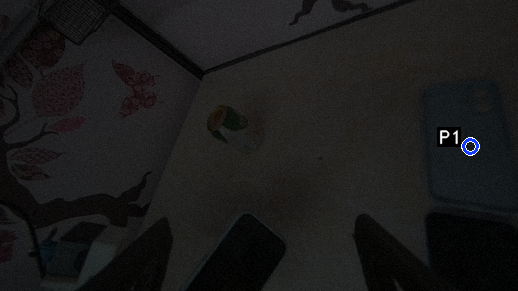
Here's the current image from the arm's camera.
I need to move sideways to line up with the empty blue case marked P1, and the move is 24.4 centimetres to the right.
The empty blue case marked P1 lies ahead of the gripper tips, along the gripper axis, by 13.2 centimetres.
